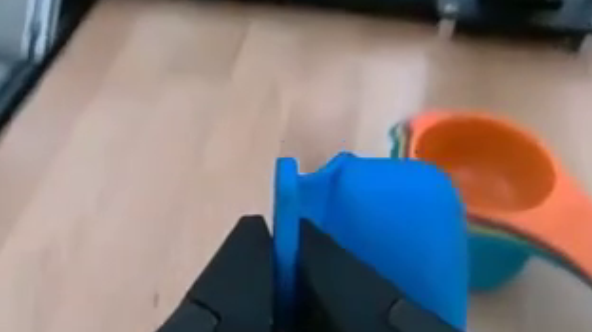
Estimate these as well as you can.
In this picture, how far from the camera is the spot at [429, 61]?
(A) 48 cm (B) 141 cm (C) 82 cm (D) 28 cm
=> A
In this picture, how far from the camera is the spot at [80, 217]?
(A) 7 cm (B) 35 cm (C) 20 cm (D) 12 cm
=> B
In this picture, how far from the camera is the spot at [450, 173]?
(A) 18 cm (B) 35 cm (C) 10 cm
=> B
In this picture, how far from the camera is the spot at [69, 10]?
(A) 94 cm (B) 51 cm (C) 15 cm (D) 27 cm
=> B
In this picture, how far from the camera is the spot at [71, 183]?
(A) 109 cm (B) 64 cm (C) 37 cm
=> C
In this picture, how far from the camera is the spot at [312, 12]?
(A) 102 cm (B) 199 cm (C) 27 cm (D) 52 cm
=> D
Estimate the camera's range to the spot at [92, 289].
(A) 19 cm (B) 53 cm (C) 32 cm
=> C
